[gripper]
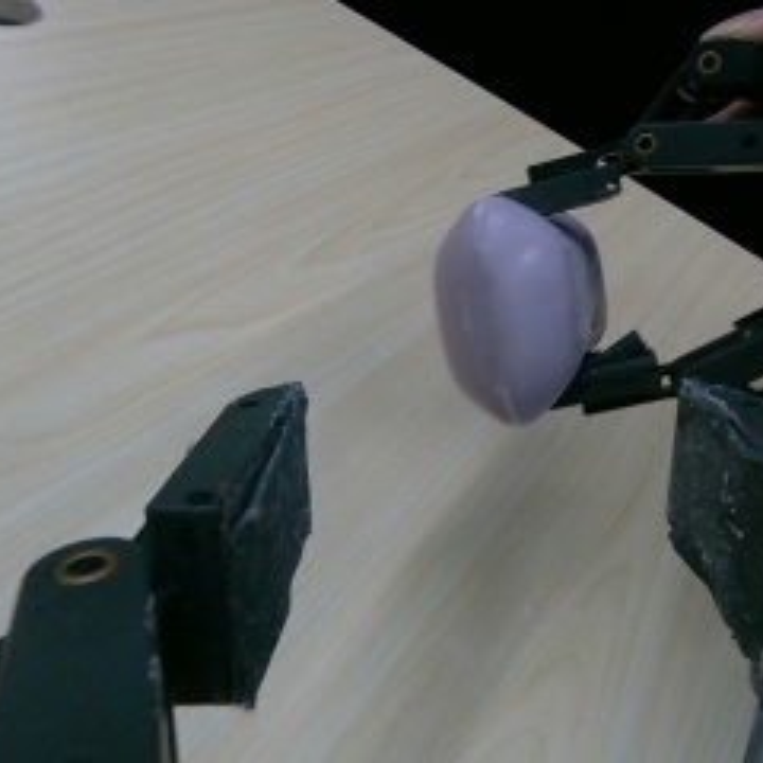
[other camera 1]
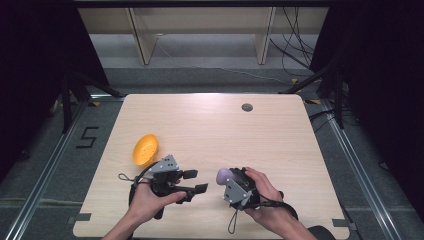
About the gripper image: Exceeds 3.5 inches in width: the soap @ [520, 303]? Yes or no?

No.

